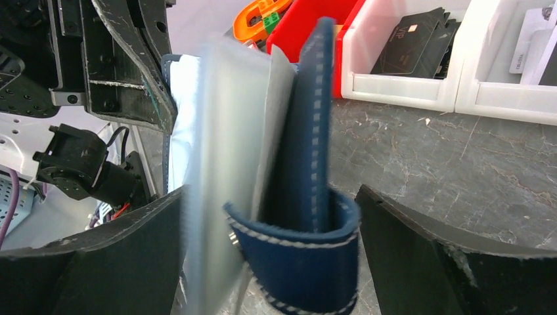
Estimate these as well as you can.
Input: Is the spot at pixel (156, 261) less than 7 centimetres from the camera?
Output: nope
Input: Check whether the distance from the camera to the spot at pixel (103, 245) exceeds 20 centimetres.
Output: nope
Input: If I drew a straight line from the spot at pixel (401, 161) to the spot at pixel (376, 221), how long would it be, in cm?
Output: 19.3 centimetres
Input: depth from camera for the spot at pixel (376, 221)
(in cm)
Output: 11.9 centimetres
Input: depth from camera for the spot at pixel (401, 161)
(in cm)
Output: 29.1 centimetres
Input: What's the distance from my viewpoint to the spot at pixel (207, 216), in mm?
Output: 87 millimetres
